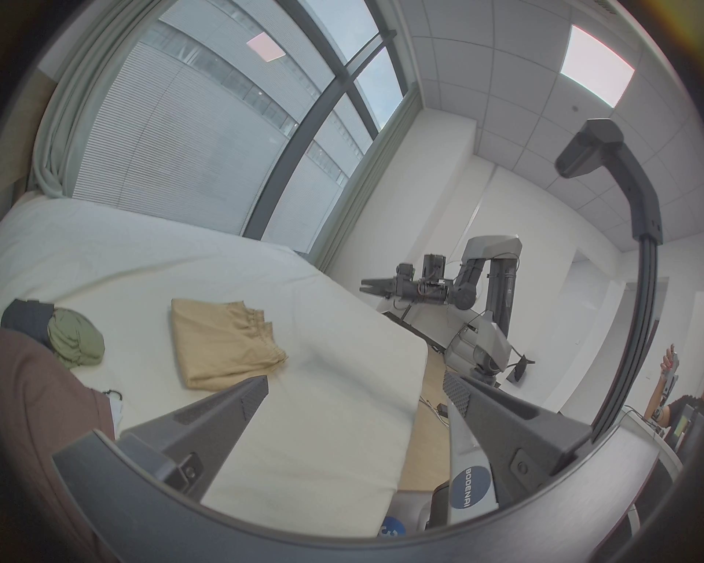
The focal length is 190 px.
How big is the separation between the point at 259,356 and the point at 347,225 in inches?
76.89

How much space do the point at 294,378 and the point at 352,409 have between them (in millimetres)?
160

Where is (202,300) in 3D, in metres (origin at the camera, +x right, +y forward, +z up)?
(-0.431, 0.458, -0.054)

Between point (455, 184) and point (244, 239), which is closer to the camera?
point (244, 239)

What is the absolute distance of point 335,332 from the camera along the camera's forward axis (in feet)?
2.43

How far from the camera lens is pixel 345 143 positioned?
1685 millimetres

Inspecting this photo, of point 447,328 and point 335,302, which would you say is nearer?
point 335,302

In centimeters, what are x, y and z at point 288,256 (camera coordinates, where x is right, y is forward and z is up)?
(-49.7, 144.7, 20.0)

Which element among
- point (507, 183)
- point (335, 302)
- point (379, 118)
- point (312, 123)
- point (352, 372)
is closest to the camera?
point (352, 372)

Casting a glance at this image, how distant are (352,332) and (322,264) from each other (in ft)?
4.81

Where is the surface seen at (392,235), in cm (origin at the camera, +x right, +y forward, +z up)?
(46.3, 212.8, 53.7)

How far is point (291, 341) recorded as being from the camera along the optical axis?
1.769 ft

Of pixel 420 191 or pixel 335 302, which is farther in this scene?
pixel 420 191

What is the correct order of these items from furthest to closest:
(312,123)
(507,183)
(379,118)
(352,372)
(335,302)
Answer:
(507,183)
(379,118)
(312,123)
(335,302)
(352,372)

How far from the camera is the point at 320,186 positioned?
1.75 meters

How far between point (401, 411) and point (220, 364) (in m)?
0.49

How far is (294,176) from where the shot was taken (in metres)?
1.45

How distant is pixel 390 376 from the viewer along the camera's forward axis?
0.63m

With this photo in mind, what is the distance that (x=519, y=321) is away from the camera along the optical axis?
2.08 m

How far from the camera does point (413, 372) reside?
0.75 m

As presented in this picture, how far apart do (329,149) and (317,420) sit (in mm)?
1984

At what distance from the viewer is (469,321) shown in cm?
221.6

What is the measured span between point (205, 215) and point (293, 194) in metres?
0.76
